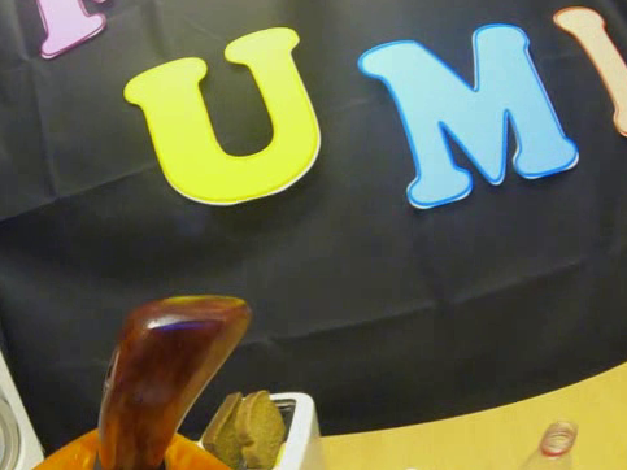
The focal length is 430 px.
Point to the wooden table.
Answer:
(590, 429)

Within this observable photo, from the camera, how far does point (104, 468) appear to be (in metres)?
0.087

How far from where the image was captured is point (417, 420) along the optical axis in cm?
71.2

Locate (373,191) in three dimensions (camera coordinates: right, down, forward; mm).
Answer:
(104, -80, 699)

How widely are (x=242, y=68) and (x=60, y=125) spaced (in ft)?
1.287

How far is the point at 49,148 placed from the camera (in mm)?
709

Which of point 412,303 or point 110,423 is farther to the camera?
point 412,303

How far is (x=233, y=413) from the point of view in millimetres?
428

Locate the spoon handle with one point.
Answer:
(159, 377)

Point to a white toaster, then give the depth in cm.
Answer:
(294, 468), 34.9 cm

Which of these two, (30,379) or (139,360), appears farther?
(30,379)

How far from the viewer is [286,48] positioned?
26.94 inches

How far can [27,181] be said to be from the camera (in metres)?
0.715

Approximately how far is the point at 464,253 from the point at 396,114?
0.910 ft

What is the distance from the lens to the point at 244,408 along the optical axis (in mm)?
416

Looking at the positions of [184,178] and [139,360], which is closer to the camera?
[139,360]

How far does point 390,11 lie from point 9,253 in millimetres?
977

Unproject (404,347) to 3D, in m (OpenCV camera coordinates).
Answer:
(0.174, 0.210, 0.709)

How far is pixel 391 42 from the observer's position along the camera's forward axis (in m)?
0.681

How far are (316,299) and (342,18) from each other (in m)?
0.564
